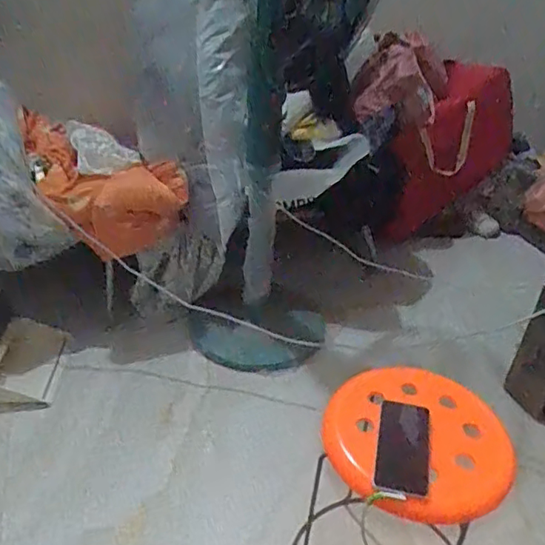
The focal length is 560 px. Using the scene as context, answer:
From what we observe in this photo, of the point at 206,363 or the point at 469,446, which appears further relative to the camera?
the point at 206,363

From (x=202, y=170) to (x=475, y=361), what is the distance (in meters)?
0.893

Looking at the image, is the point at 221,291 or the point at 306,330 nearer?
the point at 306,330

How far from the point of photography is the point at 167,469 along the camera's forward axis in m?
1.303

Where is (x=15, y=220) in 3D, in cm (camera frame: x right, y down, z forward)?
(-64.7, -13.1, 140.2)

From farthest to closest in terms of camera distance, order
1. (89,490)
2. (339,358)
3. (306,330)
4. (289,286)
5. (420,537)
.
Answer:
1. (289,286)
2. (339,358)
3. (306,330)
4. (89,490)
5. (420,537)

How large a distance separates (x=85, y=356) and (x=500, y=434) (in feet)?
3.648

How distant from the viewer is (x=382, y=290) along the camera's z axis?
1766 millimetres

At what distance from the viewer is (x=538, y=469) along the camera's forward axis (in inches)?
54.85

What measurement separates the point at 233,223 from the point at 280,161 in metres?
0.222

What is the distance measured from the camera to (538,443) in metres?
1.401

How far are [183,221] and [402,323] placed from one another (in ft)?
2.508

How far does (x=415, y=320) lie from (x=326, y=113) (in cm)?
71.5

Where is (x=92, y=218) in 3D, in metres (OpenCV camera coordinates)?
(-0.495, -0.147, 1.532)

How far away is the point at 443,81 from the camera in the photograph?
2.072m

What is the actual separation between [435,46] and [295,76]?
98.3 centimetres

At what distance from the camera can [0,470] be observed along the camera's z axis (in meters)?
1.294

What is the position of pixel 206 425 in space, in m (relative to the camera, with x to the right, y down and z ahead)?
(-0.171, 0.395, 1.441)

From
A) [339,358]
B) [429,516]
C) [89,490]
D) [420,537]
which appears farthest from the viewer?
[339,358]

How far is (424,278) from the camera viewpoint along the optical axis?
1703 mm

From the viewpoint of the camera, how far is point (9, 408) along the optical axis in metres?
1.392

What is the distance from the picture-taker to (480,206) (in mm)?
2302

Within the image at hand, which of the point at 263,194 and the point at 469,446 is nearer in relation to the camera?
the point at 469,446
